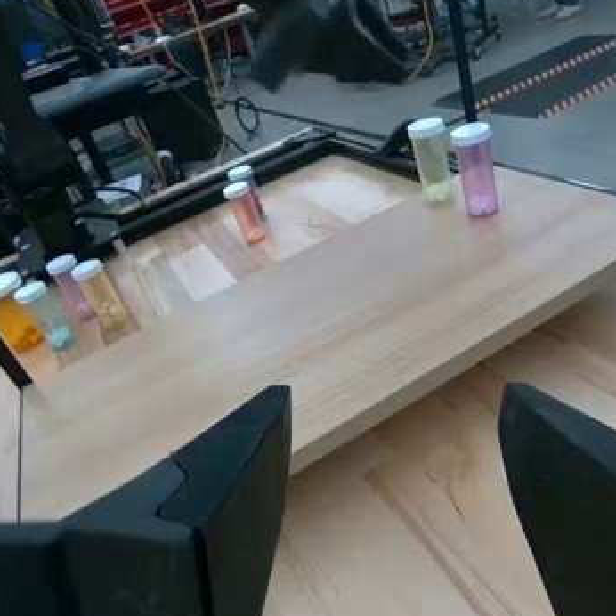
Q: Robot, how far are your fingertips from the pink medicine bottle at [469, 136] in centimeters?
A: About 31 cm
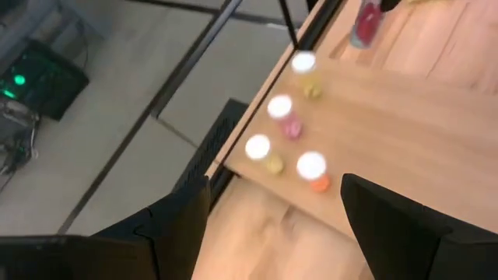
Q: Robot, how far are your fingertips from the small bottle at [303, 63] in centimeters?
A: About 20 cm
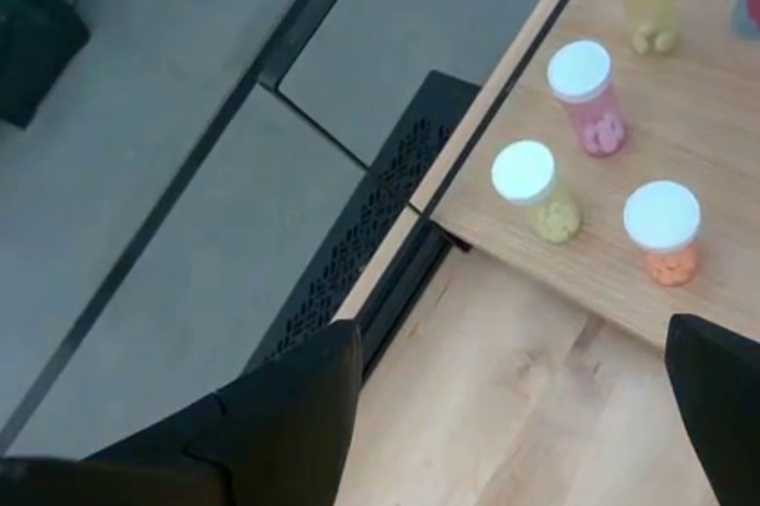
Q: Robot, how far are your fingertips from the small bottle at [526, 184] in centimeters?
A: About 13 cm
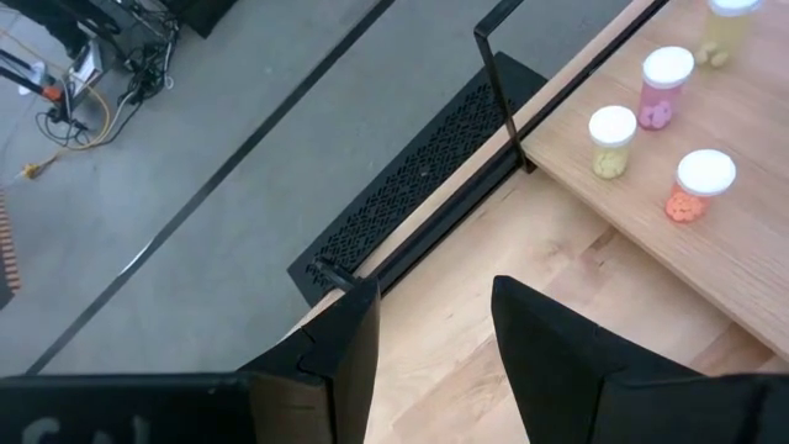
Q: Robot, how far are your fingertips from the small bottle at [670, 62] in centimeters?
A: About 24 cm
